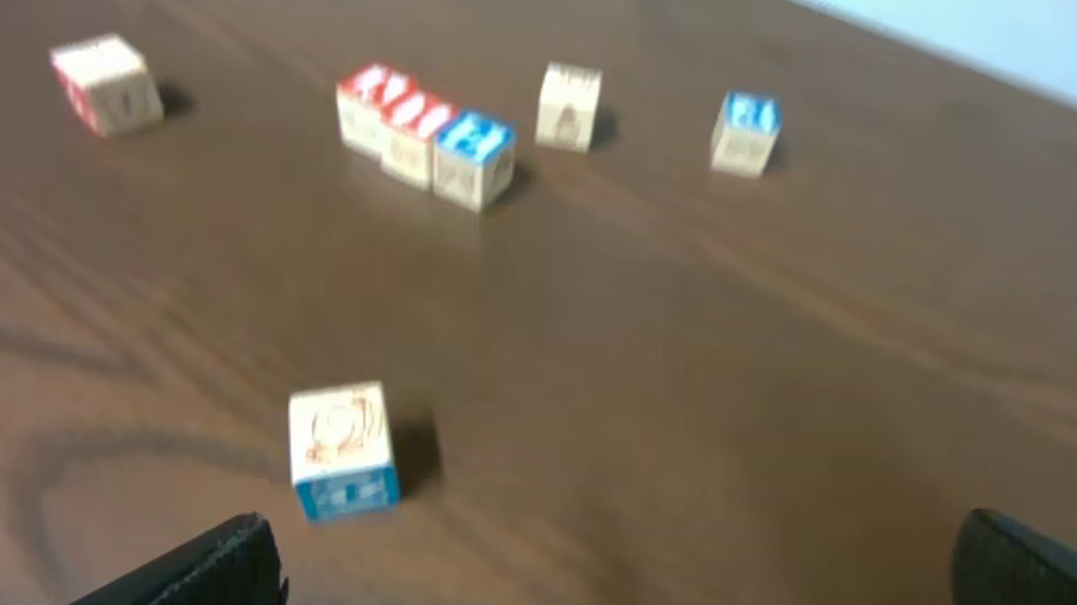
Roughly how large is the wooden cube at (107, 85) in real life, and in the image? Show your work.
Real size ~ 4.2 cm
Edges: (92, 42), (124, 130)
Size in pixels = sqrt((124 - 92)**2 + (130 - 42)**2) = 94 px
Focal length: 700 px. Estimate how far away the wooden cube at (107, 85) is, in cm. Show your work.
Depth = focal length * real size / size in pixels = 700 * 4.2 / 94 = 31.3 cm
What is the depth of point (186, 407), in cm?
25.1
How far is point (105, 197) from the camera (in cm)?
30.8
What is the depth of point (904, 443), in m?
0.293
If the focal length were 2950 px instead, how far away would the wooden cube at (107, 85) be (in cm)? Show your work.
Depth = focal length * real size / size in pixels = 2950 * 4.2 / 94 = 131.8 cm
